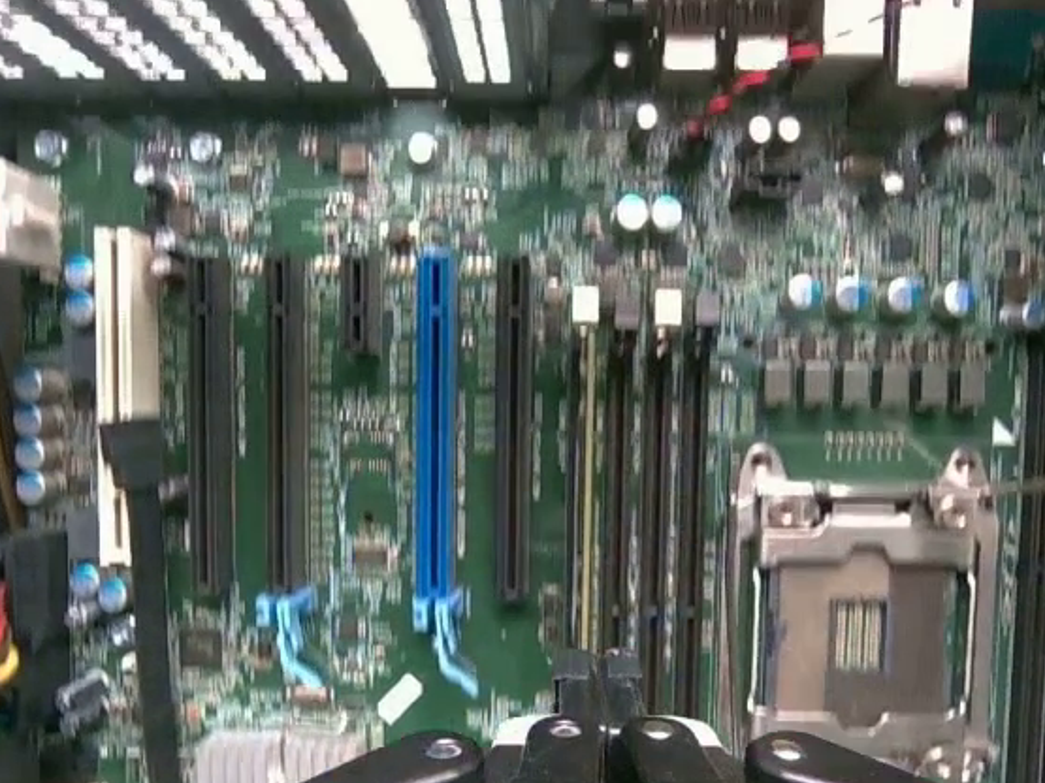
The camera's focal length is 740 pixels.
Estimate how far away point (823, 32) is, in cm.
16.9
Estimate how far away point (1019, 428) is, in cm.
20.0
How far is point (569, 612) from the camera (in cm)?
20.2
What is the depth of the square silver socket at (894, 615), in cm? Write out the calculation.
Actual span ≈ 7.0 cm
Edges: (739, 613), (994, 617)
Span in the image = √((994 - 739)² + (617 - 613)²) = 255 px
Depth = focal length · actual span / span in the image = 740 · 7.0 / 255 = 20.3 cm
